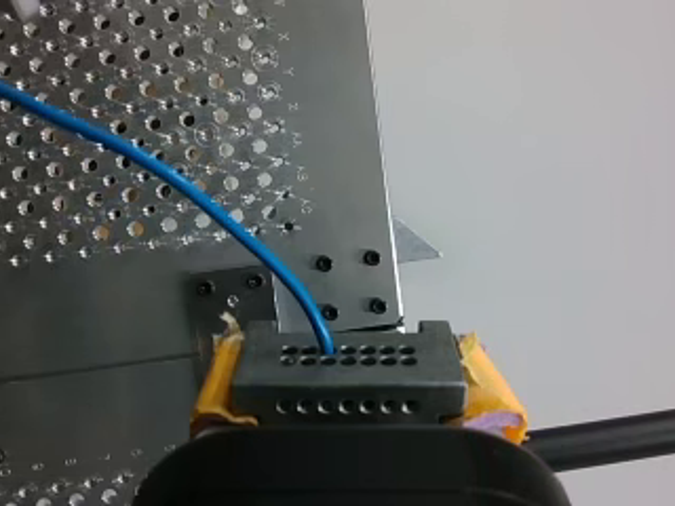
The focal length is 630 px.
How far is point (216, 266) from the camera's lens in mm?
383

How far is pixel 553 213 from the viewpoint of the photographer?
42.4cm

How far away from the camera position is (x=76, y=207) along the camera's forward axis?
0.38 m

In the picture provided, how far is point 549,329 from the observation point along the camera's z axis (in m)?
0.43

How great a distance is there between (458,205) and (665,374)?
190mm

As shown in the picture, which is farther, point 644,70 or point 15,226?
point 644,70

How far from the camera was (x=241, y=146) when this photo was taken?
1.247 ft

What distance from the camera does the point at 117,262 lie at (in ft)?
1.25

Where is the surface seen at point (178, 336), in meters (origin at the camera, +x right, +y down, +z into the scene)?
(-0.097, 0.051, 0.384)

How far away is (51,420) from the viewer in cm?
38.2

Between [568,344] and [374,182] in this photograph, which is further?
[568,344]

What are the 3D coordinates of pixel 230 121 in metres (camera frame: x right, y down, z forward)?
(-0.063, -0.078, 0.379)

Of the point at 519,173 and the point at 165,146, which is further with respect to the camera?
the point at 519,173

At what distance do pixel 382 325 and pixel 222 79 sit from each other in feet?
0.58

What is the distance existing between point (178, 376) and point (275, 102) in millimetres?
176

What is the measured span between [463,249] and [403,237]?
1.71 inches

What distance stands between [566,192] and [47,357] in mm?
344

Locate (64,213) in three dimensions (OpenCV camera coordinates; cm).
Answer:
(-16.1, -2.3, 37.6)

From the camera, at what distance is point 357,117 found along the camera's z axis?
0.38m

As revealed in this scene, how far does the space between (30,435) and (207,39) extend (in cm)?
25.9

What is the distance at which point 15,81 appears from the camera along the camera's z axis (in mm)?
371
